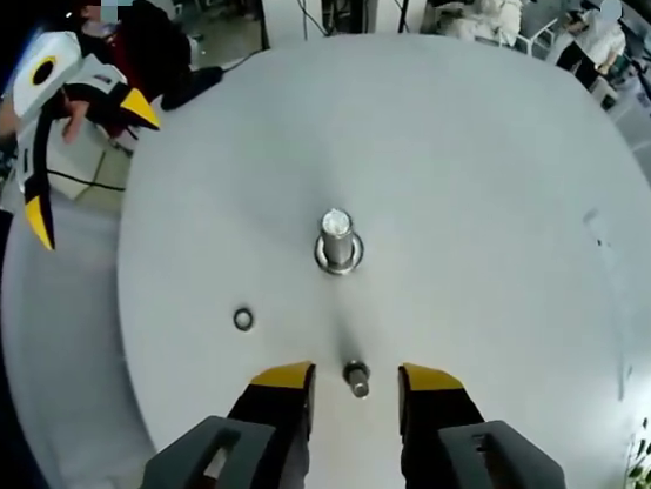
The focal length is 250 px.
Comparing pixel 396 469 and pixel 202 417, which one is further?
pixel 202 417

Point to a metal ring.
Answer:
[337,268]

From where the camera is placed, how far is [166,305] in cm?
19.7

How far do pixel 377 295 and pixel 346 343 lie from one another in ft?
0.146

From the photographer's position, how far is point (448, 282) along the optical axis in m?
0.186

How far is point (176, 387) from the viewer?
170 mm

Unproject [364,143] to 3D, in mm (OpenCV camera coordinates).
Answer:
(38, -103, 238)

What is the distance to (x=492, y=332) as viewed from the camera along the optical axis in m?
0.168

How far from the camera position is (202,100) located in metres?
0.294

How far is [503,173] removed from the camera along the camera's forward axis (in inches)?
8.63

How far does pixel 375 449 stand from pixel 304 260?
16.7cm

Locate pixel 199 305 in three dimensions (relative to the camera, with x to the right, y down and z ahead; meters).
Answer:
(-0.112, 0.051, 0.195)

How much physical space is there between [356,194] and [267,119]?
0.483 feet

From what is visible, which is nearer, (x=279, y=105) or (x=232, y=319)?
(x=232, y=319)

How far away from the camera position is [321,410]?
6.31 inches

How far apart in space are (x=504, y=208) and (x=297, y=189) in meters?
0.207

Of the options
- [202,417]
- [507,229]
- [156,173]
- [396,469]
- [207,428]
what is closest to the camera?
[207,428]

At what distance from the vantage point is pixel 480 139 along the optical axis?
0.775 ft
